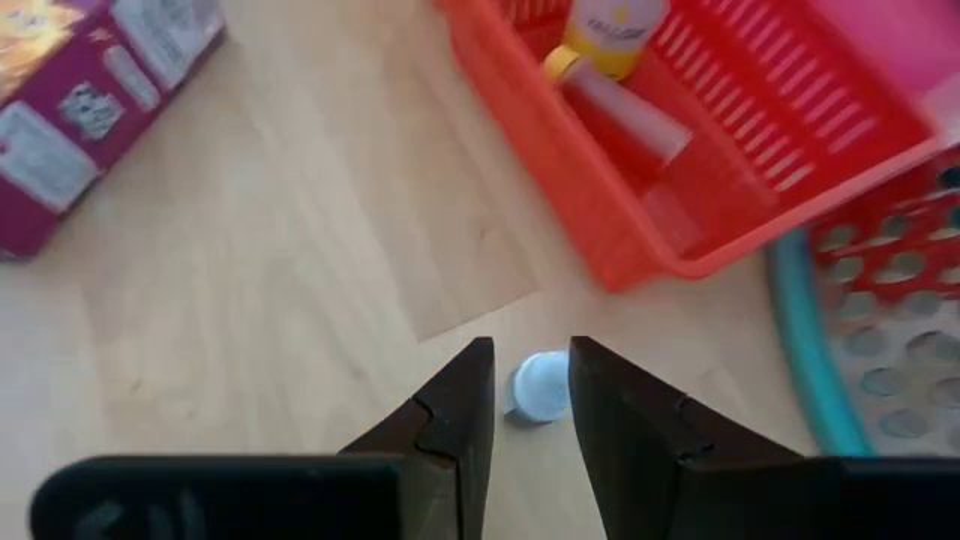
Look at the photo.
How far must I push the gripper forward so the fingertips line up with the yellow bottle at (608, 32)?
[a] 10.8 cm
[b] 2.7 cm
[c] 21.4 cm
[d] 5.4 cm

[a] 10.8 cm

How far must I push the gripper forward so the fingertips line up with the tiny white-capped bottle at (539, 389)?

2.2 cm

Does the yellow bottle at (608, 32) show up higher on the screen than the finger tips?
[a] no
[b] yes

[b] yes

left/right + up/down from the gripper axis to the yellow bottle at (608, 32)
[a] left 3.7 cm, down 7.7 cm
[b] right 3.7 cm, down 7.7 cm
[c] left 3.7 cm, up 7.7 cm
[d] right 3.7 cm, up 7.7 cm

[d] right 3.7 cm, up 7.7 cm

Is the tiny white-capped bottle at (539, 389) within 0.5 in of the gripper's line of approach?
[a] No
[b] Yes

[a] No

